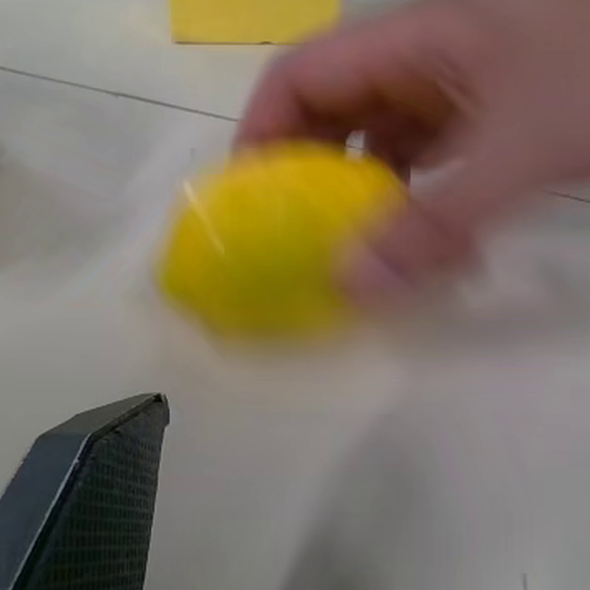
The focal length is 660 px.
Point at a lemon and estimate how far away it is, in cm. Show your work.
Pixel: (261, 236)
Edges: (248, 335), (310, 143)
Span in pixels = √((310 - 248)² + (335 - 143)²) = 202 px
True span ≈ 5.0 cm
Depth = focal length · true span / span in pixels = 660 · 5.0 / 202 = 16.3 cm
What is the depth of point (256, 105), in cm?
18.1
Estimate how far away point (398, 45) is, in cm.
16.2
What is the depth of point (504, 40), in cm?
14.7
